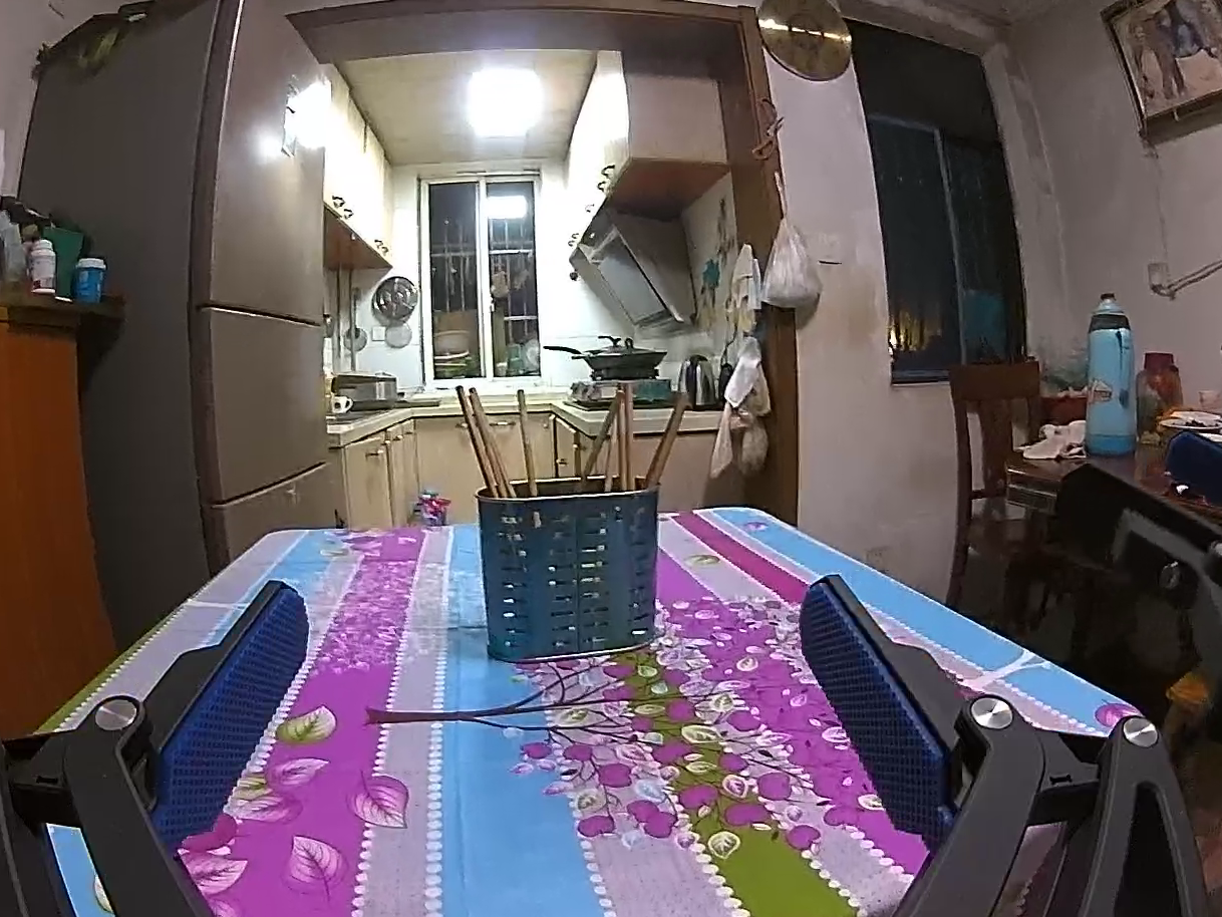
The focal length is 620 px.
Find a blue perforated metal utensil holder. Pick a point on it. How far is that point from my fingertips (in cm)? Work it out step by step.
Where the fingertips would meet: at (548, 563), depth ~ 13.1 cm
Blue perforated metal utensil holder: at (566, 563), depth ~ 47.6 cm
Ahead = object depth - fingertip depth = 47.6 - 13.1 = 34.5 cm
Right of the fingertips ~ 1.3 cm
Down from the fingertips ~ 9.2 cm
Total distance = sqrt(ahead**2 + right**2 + down**2) = sqrt(34.5**2 + 1.3**2 + 9.2**2) = 35.7 cm
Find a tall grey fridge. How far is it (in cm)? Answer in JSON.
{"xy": [160, 146], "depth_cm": 94.5}
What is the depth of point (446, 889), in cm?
22.3
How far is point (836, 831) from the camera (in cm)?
23.9
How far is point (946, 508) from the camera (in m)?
1.792
